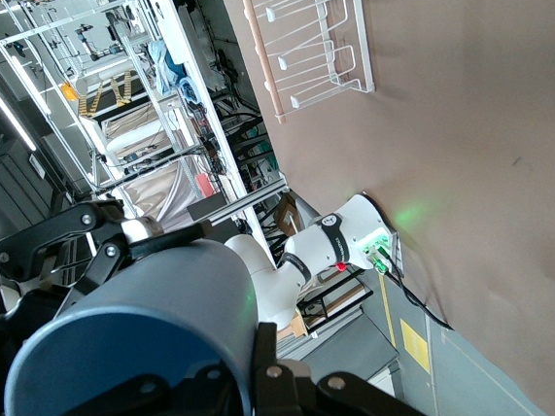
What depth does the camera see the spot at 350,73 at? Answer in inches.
30.7
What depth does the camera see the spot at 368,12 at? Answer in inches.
25.4
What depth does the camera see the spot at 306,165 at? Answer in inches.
52.0
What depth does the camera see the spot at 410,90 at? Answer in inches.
25.2
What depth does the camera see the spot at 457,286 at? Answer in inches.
30.9
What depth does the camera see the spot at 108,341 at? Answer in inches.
6.6
